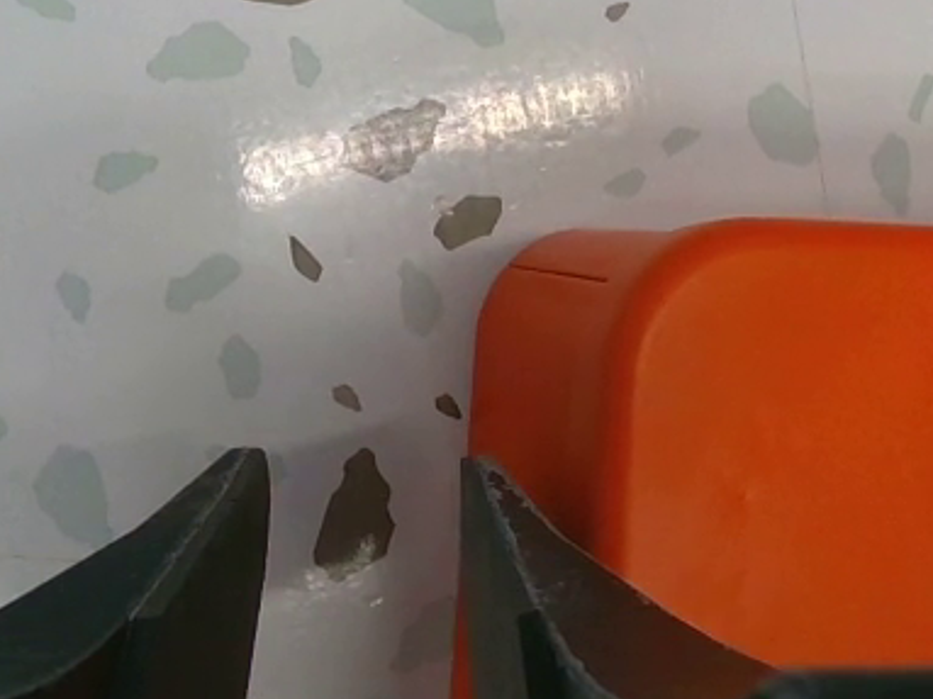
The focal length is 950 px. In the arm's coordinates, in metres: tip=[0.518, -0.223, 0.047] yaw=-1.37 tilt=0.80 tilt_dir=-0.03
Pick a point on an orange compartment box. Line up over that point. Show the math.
Orange compartment box: pixel (863, 444)
Going straight down, the gripper lands at: (333, 438)
Offset right in the image: about 0.063 m
Offset up in the image: about 0.010 m
Image right, in the arm's axes = (cos(yaw), sin(yaw)) = (cos(-1.37), sin(-1.37)) = (0.199, -0.980)
Image up, in the arm's axes = (-sin(yaw), cos(yaw)) = (0.980, 0.199)
Move = offset right * image right + offset up * image up = 0.063 * (0.199, -0.980) + 0.010 * (0.980, 0.199) = (0.022, -0.060) m
Goal = tip + move = (0.518, -0.223) + (0.022, -0.060) = (0.540, -0.283) m
Length of the move = sqrt(0.022^2 + (-0.060)^2) = 0.064 m
Lined up before the move (within 0.02 m)? 0.064 >= 0.02, so no
